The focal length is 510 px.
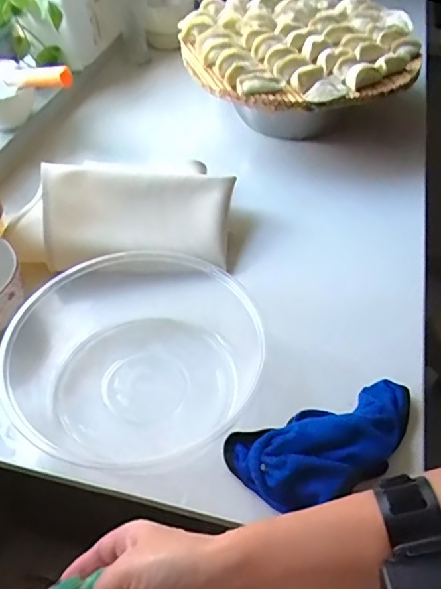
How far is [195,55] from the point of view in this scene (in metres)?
0.765

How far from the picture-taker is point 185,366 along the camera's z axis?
20.82 inches

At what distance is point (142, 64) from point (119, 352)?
680 mm

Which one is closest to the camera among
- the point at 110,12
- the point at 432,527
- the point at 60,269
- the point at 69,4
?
the point at 432,527

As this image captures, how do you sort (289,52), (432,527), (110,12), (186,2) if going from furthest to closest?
(186,2) > (110,12) > (289,52) > (432,527)

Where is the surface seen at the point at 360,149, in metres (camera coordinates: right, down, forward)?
(0.218, -0.225, 0.794)

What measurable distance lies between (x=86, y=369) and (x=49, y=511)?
0.550 ft

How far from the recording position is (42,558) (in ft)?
1.904

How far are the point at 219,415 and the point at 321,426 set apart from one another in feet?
0.330

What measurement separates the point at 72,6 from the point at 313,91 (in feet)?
1.432

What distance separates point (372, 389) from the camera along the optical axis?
484mm

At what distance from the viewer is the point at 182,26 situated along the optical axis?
31.79 inches

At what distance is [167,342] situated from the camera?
0.548 m

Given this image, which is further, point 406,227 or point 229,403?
point 406,227

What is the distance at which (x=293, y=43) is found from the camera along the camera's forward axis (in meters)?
0.753

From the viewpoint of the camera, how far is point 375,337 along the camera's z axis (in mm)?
1053

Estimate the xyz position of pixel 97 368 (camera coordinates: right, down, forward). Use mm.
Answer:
(-127, 77, 526)

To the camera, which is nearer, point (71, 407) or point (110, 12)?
point (71, 407)

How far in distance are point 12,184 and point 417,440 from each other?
0.686 meters

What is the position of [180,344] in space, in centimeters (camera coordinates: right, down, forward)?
(-4.4, 5.4, 54.8)

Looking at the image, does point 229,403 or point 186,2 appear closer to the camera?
point 229,403

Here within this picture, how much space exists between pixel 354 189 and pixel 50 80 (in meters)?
0.487

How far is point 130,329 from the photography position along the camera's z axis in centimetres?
56.2
